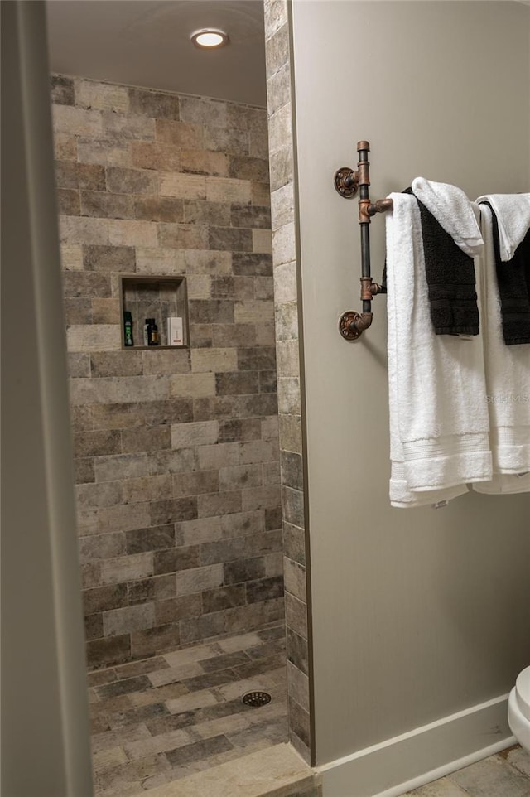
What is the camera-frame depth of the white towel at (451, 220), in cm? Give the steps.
Edges: (416, 178), (481, 252)
Actual size across the view ≈ 26.2 cm
Size in the image = sqrt((481 - 416)^2 + (252 - 178)^2) = 98 px
Focal length ≈ 650 px
Depth = focal length * actual size / size in the image = 650 * 26.2 / 98 = 173.8 cm
